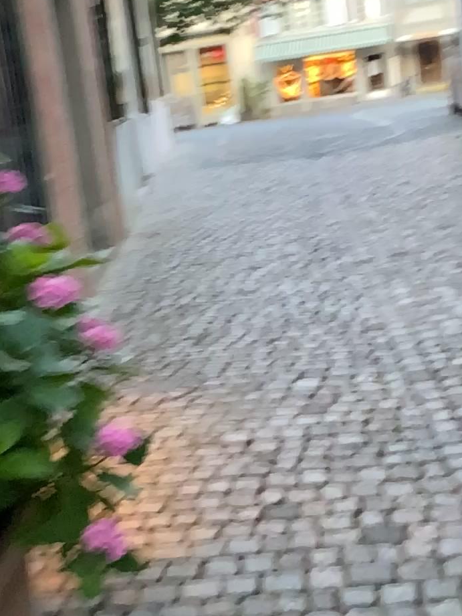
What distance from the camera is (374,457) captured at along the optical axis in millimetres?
3454

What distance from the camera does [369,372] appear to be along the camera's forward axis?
4256mm

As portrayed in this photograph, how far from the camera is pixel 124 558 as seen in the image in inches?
116

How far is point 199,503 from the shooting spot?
129 inches

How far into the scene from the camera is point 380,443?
3.57 meters

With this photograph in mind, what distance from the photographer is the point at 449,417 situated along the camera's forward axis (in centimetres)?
369
